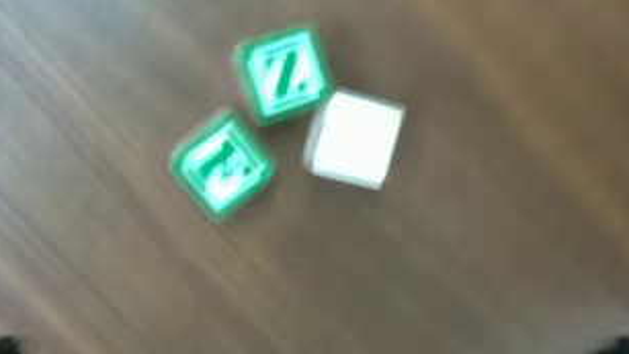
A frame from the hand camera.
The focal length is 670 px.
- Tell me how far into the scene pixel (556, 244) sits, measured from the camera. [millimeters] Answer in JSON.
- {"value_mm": 317}
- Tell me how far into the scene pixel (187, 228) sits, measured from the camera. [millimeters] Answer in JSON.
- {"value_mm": 284}
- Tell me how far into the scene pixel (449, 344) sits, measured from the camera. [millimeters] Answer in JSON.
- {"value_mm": 315}
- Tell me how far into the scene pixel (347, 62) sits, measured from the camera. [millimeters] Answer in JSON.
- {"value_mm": 285}
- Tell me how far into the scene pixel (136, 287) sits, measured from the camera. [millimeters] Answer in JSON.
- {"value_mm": 285}
